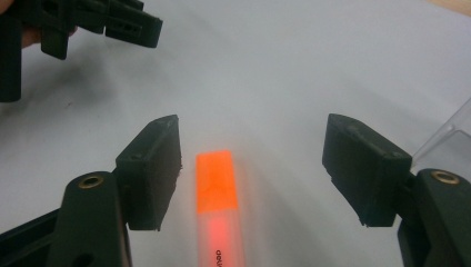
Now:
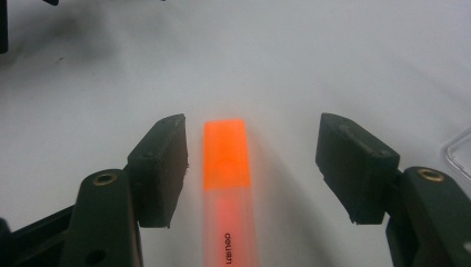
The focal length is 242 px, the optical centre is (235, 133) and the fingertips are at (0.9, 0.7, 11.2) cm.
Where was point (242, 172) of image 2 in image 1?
[231, 197]
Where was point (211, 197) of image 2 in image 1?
[203, 220]
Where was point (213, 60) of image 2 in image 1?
[202, 96]
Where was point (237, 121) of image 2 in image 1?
[224, 152]
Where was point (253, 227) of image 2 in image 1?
[242, 244]
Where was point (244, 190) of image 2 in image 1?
[233, 212]
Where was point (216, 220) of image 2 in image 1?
[208, 240]
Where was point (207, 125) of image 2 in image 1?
[198, 156]
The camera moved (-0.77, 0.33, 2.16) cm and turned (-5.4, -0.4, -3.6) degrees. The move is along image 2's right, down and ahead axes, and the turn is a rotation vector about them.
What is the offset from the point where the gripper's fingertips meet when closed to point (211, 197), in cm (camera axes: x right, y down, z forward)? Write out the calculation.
Match in image 1: (203, 220)
Lens distortion: small
Without the rotation = (203, 220) rotated by (5.4, 0.4, 3.6) degrees = (201, 193)
Parallax in x = 201 - 211 = -10 px
Pixels from centre = 201 - 235 = -34 px
Depth = (focal length * move right - pixels from centre * move ahead) / parallax = (242 * (-0.77) - (-34) * 2.16) / (-10) = (-186.34 - (-73.44)) / (-10) = -112.9 / (-10) = 11.3 cm
Right of the camera = (x - centre x) * depth / focal length = (211 - 235) * 11.3 / 242 = -1.1 cm
Down from the camera = (y - centre y) * depth / focal length = (197 - 133) * 11.3 / 242 = 3.0 cm
From the fingertips = (right, down, depth) - fingertips = (-1.1, 3.0, 11.3) - (0.9, 0.7, 11.2) = (-2.0, 2.3, 0.1) cm
Between the fingers? no
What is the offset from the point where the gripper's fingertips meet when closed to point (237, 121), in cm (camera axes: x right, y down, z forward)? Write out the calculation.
Match in image 1: (224, 152)
Lens distortion: small
Without the rotation = (224, 152) rotated by (5.4, 0.4, 3.6) degrees = (225, 128)
Parallax in x = 225 - 237 = -12 px
Pixels from centre = 225 - 235 = -10 px
Depth = (focal length * move right - pixels from centre * move ahead) / parallax = (242 * (-0.77) - (-10) * 2.16) / (-12) = (-186.34 - (-21.6)) / (-12) = -164.74 / (-12) = 13.7 cm
Right of the camera = (x - centre x) * depth / focal length = (237 - 235) * 13.7 / 242 = 0.1 cm
Down from the camera = (y - centre y) * depth / focal length = (121 - 133) * 13.7 / 242 = -0.7 cm
From the fingertips = (right, down, depth) - fingertips = (0.1, -0.7, 13.7) - (0.9, 0.7, 11.2) = (-0.8, -1.4, 2.5) cm
Between the fingers? no
